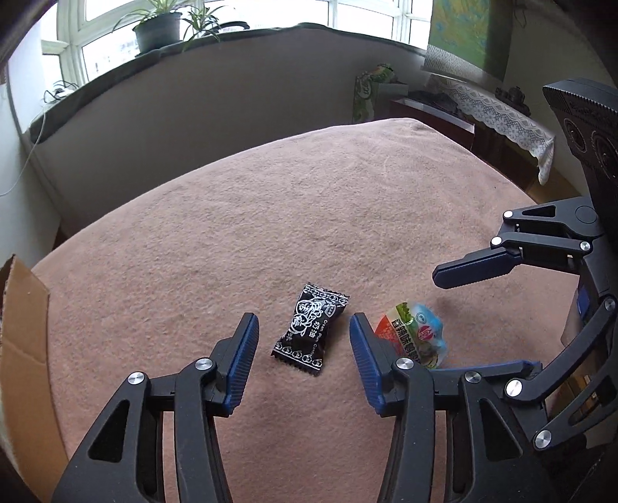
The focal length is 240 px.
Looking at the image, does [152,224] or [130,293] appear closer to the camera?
[130,293]

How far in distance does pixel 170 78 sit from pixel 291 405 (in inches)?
27.31

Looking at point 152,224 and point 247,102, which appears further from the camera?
point 247,102

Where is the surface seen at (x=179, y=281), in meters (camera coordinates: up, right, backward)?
(-0.017, -0.090, -0.155)

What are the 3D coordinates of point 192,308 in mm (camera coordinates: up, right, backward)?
(-33, -74, -142)

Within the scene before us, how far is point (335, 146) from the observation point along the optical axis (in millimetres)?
273

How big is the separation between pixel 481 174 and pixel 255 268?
1.063ft

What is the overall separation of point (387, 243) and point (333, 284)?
5.8cm

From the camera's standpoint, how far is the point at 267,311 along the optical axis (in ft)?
0.467

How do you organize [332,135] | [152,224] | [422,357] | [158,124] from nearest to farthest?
[422,357] → [152,224] → [332,135] → [158,124]

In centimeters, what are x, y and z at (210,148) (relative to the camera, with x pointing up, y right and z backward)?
(32.3, -28.0, -61.6)

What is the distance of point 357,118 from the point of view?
0.815m

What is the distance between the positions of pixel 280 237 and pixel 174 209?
115mm

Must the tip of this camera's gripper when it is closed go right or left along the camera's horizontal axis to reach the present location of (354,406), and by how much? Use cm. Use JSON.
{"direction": "right", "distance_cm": 2.7}

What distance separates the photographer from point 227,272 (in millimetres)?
160

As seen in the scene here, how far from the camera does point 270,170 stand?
238 millimetres

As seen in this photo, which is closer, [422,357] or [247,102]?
[422,357]

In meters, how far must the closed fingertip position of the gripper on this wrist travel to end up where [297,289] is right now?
0.026

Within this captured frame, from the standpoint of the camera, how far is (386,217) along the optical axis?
0.194 m

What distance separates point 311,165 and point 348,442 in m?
0.247

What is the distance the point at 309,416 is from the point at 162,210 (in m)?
0.217

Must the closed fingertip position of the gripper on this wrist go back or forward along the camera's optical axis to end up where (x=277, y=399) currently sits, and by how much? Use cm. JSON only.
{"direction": "back", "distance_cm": 2.2}

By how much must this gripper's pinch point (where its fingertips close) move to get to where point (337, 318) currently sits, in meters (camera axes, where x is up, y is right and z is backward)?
(-0.002, 0.020, -0.007)

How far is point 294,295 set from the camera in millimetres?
150

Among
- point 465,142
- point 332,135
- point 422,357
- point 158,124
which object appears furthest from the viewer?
point 465,142

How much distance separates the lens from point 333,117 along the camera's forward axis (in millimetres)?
783

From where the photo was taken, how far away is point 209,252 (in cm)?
17.1
